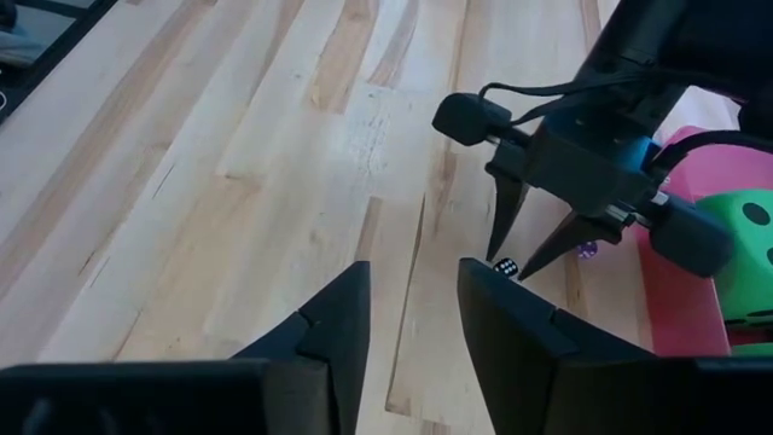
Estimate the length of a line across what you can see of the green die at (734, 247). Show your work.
True size ≈ 8.6 cm
Endpoints: (734, 192), (734, 325)
Size in pixels = 325 − 192 = 133 px
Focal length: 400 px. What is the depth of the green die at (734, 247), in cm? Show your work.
Distance from the camera = focal length × true size ÷ size in pixels = 400 × 8.6 ÷ 133 = 25.9 cm
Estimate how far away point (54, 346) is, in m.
0.249
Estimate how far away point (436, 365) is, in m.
0.266
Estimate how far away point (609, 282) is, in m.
0.308
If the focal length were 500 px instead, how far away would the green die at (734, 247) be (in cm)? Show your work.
Distance from the camera = focal length × true size ÷ size in pixels = 500 × 8.6 ÷ 133 = 32.3 cm
